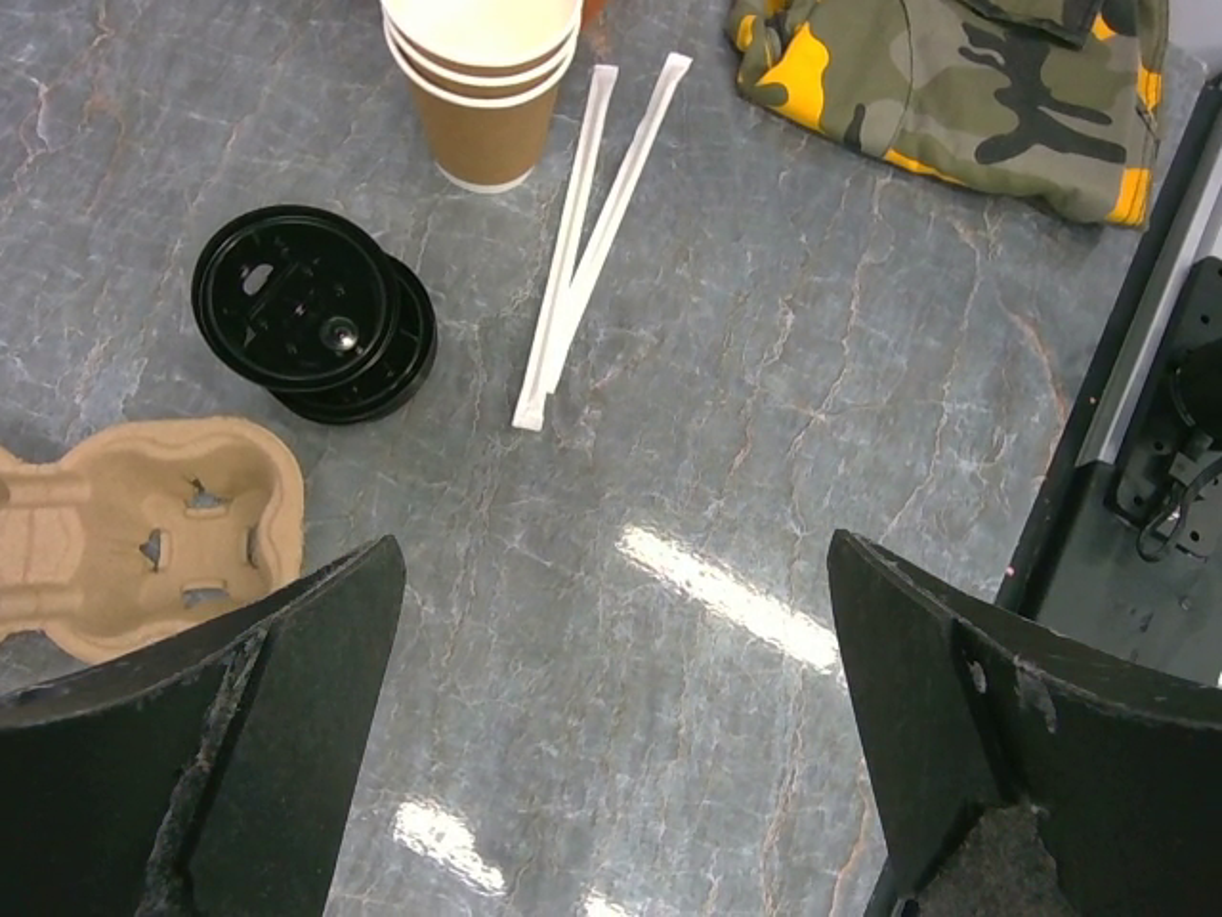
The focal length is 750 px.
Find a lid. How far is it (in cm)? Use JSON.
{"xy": [294, 291], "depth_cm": 36.4}
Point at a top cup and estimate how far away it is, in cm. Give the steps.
Pixel: (472, 37)
Edge pixels: (405, 38), (566, 38)
Span in the image = 566 − 405 = 161 px
Real span ≈ 6.8 cm
Depth = focal length × real span ÷ span in the image = 750 × 6.8 ÷ 161 = 31.7 cm
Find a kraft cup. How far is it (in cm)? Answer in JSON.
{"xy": [485, 142], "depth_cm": 36.6}
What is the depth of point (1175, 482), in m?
0.443
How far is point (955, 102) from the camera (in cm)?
45.3
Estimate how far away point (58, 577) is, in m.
0.310
